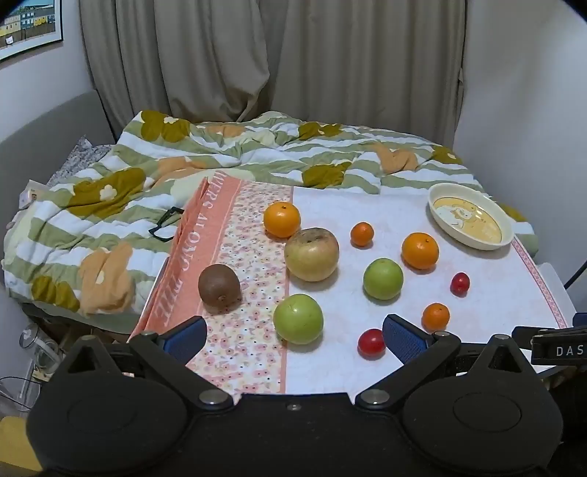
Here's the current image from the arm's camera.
To tow the tangerine located at (282, 219) over to the red tomato located at (371, 345), which way should the robot drag it, right or left?

right

If a person described the kiwi as being to the left of the red tomato located at (371, 345) here, did they make an error?

no

For a time-of-flight sensor at the lens, would the tangerine located at (282, 219) or the green apple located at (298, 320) return its echo earlier? Answer the green apple or the tangerine located at (282, 219).

the green apple

Ranking the objects by how close they appear to the image's bottom edge, closest first, does the tangerine located at (282, 219) rank above the red tomato located at (371, 345)?

no

